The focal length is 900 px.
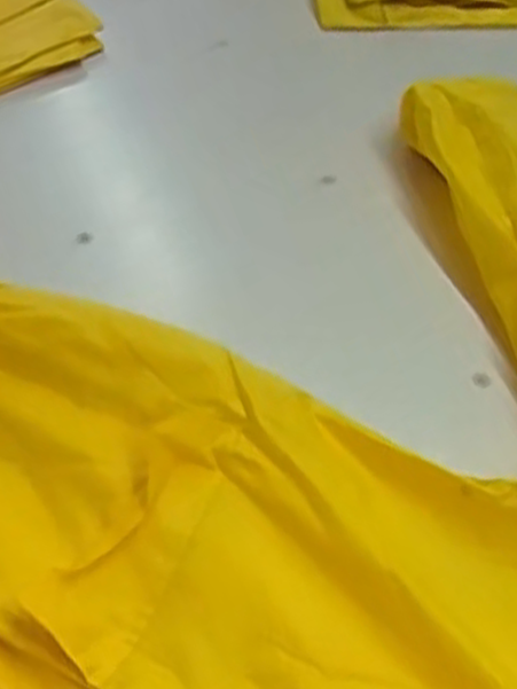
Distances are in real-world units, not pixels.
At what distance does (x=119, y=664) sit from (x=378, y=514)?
0.569 ft

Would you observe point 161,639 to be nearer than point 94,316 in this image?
Yes

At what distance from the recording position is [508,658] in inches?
19.32

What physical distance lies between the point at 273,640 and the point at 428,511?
122 millimetres

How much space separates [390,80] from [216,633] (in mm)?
584

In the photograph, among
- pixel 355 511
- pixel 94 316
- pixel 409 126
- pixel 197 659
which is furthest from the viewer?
pixel 409 126

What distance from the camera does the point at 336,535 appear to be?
53.5 cm

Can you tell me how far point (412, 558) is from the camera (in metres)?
0.525

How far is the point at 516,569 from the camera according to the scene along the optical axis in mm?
525

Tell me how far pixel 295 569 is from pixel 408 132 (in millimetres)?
436

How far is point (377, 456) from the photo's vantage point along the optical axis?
0.566 metres

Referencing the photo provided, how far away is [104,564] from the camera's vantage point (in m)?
0.520

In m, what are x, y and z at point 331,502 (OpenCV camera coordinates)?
(0.045, 0.097, 0.550)

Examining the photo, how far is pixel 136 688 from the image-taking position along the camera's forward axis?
1.539 feet

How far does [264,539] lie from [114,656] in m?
0.108

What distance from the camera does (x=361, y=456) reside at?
567mm

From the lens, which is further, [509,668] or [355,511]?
[355,511]

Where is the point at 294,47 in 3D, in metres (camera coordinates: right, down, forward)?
(0.037, -0.310, 0.932)

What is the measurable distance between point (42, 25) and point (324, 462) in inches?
22.74

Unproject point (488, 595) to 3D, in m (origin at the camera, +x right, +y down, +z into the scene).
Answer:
(0.131, 0.142, 0.514)

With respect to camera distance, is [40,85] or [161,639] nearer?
[161,639]

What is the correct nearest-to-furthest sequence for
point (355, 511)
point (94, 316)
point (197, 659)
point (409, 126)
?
point (197, 659), point (355, 511), point (94, 316), point (409, 126)

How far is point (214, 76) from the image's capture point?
0.887 metres
